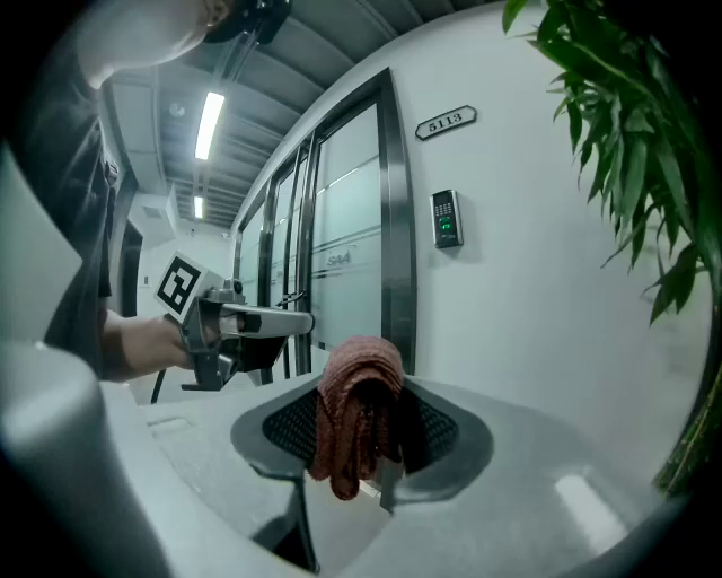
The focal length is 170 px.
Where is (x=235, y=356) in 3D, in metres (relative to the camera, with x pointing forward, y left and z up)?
(0.184, 0.165, -0.088)

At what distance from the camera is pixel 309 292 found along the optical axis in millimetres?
1118

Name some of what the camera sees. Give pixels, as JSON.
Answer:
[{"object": "numbered room sign", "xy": [446, 123]}, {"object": "reddish-brown cloth", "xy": [358, 414]}]

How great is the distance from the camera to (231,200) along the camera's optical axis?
10.233 ft

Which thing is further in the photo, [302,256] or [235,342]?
[302,256]

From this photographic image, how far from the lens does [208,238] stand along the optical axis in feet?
11.43

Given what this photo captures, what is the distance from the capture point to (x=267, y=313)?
0.17 m

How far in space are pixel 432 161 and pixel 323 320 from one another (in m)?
0.97

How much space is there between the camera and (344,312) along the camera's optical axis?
0.89m

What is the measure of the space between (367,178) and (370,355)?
98.2cm

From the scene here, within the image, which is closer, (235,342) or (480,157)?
(235,342)

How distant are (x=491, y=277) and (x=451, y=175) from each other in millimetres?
376

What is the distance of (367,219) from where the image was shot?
0.82m

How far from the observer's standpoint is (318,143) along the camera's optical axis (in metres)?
1.20

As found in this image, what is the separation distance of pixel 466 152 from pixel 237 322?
2.546 ft

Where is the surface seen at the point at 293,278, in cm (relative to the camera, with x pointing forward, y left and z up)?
(116.4, 48.5, 7.1)

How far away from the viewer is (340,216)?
961 millimetres

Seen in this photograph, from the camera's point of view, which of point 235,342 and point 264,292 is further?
point 264,292
